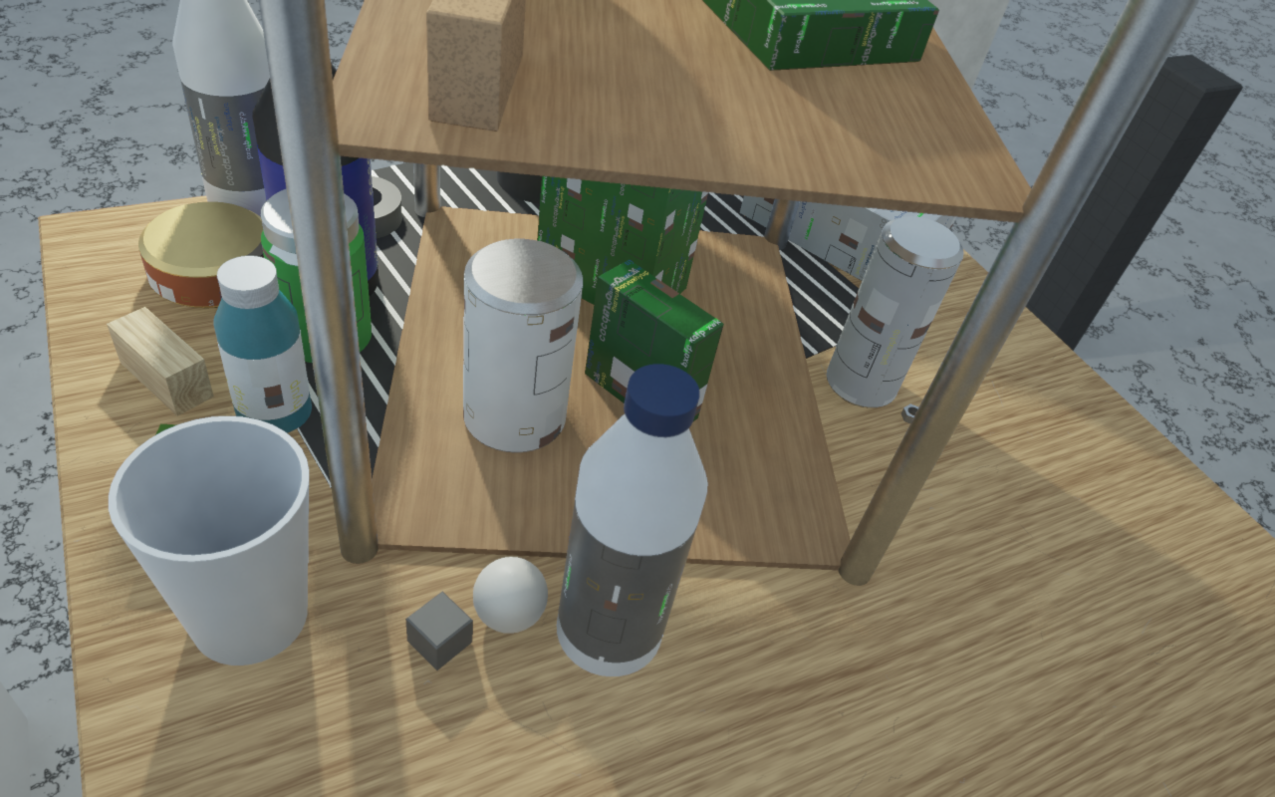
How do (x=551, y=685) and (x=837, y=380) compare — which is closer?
(x=551, y=685)

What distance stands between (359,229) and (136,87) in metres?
1.88

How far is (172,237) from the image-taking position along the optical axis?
63.5 cm

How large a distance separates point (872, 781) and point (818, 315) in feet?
1.21

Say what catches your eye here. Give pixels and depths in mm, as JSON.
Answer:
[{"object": "can", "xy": [519, 343], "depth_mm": 512}]

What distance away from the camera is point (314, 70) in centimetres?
31.4

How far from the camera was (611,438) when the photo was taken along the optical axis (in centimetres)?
40.0

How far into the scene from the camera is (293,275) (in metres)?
0.56

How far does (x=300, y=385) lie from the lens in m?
0.56

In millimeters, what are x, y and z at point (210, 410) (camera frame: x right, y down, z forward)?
(-268, 8, 580)

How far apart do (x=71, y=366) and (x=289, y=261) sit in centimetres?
16.8

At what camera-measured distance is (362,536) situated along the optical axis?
1.643 ft

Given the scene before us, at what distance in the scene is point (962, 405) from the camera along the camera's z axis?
44.5 cm

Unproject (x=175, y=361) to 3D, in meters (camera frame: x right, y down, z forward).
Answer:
(-0.280, -0.023, 0.561)

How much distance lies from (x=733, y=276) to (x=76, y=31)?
2199 millimetres

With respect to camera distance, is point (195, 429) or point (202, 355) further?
point (202, 355)

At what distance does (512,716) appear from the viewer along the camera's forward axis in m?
0.47

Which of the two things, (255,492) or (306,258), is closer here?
(306,258)
